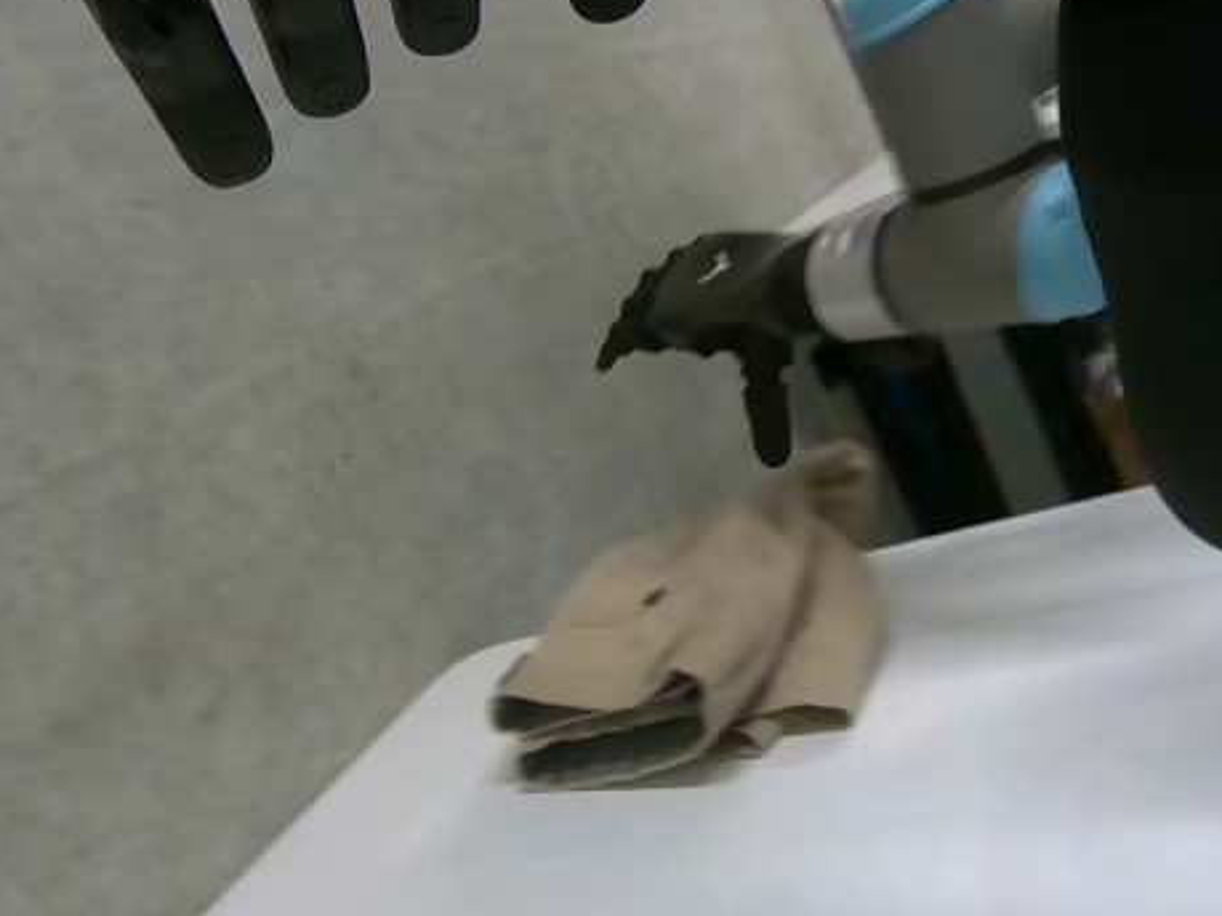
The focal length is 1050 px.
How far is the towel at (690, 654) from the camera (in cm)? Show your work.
True size ≈ 23.1 cm
Edges: (518, 737), (868, 569)
Size in the image = √((868 − 518)² + (737 − 569)²) = 388 px
Depth = focal length × true size ÷ size in the image = 1050 × 23.1 ÷ 388 = 62.5 cm
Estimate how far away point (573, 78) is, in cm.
143.5
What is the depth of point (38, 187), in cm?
75.1
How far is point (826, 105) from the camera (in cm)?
234.5
